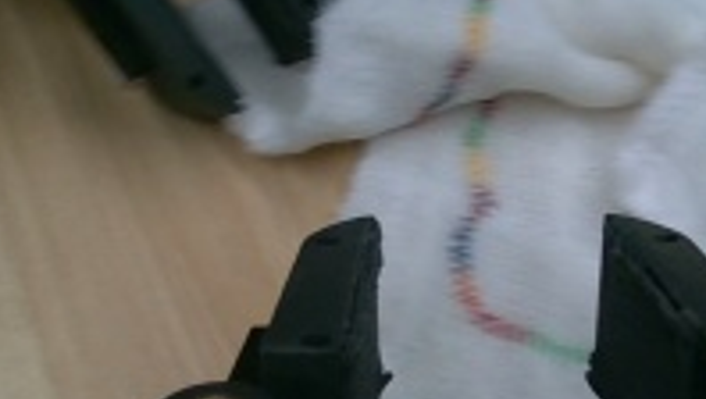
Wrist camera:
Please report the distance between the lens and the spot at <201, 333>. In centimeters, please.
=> 16.0 cm
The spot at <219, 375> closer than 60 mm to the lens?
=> no
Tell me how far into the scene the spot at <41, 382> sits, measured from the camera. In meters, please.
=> 0.154 m
